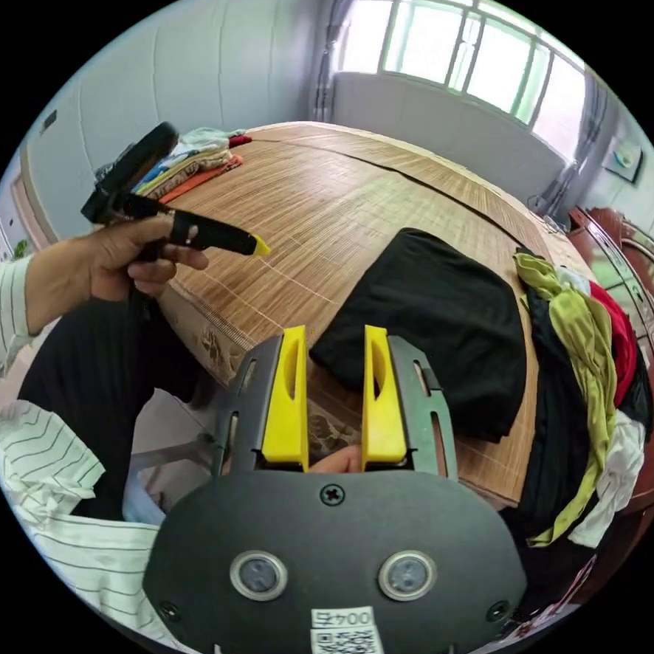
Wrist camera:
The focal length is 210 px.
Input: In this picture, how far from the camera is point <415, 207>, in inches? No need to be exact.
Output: About 21 inches
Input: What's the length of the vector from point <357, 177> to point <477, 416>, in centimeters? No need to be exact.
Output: About 74 centimeters
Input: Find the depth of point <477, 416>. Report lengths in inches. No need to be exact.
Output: About 8 inches
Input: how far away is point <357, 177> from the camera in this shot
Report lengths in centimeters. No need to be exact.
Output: About 60 centimeters
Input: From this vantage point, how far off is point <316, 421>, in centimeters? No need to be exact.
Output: About 24 centimeters
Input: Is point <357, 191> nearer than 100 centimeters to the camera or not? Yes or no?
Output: Yes
